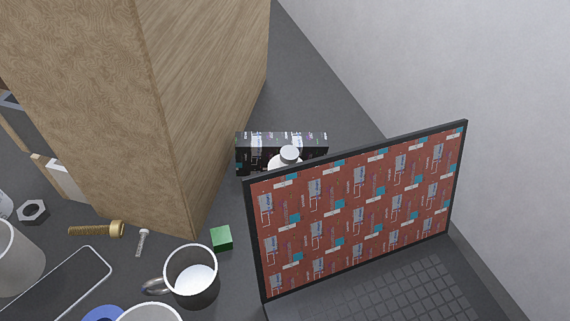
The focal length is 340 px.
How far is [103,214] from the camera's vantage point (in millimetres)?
575

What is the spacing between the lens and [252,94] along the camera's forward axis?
743mm

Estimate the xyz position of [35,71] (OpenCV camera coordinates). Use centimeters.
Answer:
(-24.3, -8.7, 32.8)

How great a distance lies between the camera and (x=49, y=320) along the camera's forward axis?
1.556 ft

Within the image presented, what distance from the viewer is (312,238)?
0.49 metres

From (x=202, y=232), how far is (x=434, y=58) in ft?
1.64

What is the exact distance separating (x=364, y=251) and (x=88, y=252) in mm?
443

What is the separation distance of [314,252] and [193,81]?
11.68 inches

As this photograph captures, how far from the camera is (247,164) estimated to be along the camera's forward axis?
63.1 centimetres

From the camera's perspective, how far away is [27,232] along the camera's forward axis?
0.56 meters

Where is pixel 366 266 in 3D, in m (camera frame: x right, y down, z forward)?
(0.135, 0.176, 0.562)

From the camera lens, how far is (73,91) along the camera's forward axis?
0.34 metres

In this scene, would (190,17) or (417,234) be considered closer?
(190,17)

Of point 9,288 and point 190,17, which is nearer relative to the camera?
point 190,17

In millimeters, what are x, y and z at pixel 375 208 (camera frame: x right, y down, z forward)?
(138, 73, 516)

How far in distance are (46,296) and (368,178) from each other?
49.9 centimetres

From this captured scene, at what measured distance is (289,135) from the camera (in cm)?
61.6

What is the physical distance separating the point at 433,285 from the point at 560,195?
0.738 feet

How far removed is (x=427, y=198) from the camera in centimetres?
55.3

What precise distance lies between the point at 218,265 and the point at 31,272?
27.0 cm
